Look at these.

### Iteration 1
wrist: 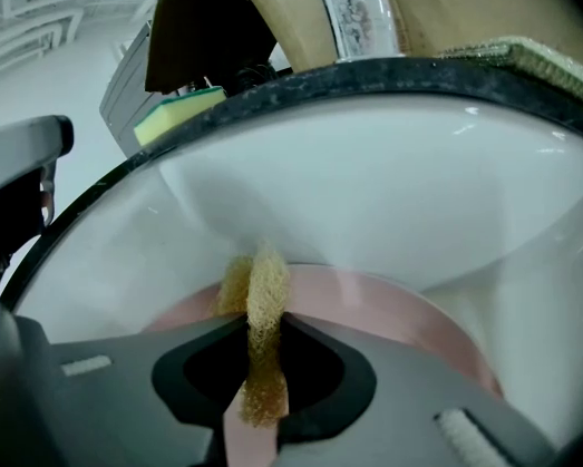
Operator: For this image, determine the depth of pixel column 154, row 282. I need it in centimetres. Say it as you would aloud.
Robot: thirteen centimetres

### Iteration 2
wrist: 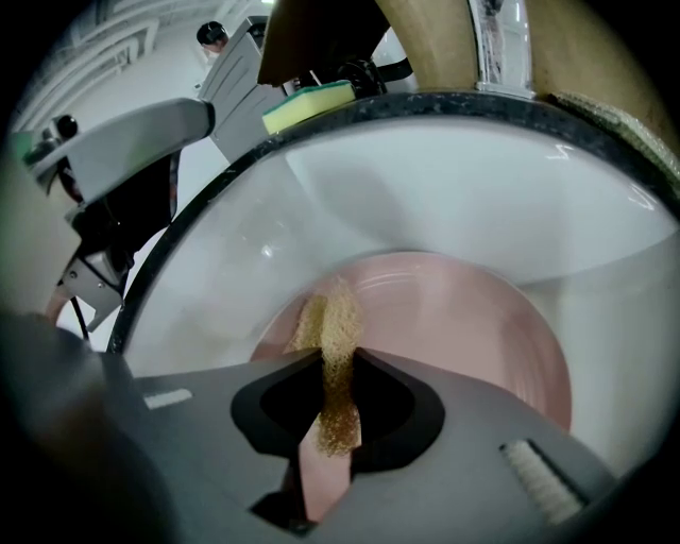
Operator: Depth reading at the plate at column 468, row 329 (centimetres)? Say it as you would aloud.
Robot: twelve centimetres
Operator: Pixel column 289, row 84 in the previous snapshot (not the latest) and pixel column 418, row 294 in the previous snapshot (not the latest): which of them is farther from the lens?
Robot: pixel column 418, row 294 in the previous snapshot (not the latest)
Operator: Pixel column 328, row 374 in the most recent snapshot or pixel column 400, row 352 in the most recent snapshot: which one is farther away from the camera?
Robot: pixel column 400, row 352 in the most recent snapshot
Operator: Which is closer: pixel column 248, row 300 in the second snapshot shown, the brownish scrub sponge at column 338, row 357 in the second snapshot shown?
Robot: the brownish scrub sponge at column 338, row 357 in the second snapshot shown
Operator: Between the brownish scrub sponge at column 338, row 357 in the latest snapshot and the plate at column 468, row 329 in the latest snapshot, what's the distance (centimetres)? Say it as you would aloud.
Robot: twelve centimetres
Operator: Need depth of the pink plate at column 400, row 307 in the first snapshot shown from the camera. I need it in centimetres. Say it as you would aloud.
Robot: eleven centimetres
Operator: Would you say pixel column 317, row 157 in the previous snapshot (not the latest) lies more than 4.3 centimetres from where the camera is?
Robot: yes
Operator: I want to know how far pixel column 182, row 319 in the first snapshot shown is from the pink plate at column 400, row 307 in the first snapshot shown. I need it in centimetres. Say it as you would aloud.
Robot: seventeen centimetres
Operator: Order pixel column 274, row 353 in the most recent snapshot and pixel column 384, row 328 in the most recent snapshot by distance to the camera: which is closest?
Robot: pixel column 274, row 353 in the most recent snapshot
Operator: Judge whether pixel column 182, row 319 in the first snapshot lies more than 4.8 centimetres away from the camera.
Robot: yes
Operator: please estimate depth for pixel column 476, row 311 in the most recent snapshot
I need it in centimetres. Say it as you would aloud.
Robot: twelve centimetres
